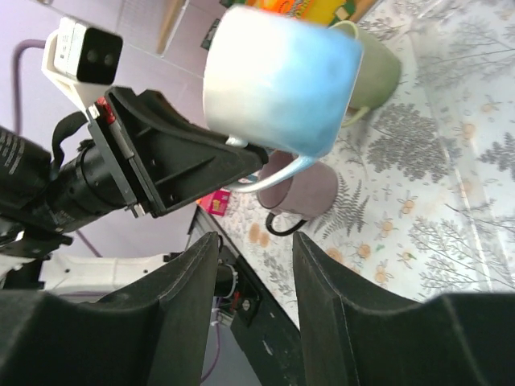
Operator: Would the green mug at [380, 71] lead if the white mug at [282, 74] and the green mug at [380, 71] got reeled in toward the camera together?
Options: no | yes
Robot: no
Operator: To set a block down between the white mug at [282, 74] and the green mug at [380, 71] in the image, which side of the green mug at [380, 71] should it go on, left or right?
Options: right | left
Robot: left
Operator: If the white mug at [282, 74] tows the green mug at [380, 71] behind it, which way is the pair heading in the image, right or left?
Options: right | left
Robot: left
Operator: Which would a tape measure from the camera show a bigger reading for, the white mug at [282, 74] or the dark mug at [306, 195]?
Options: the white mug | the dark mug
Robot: the dark mug
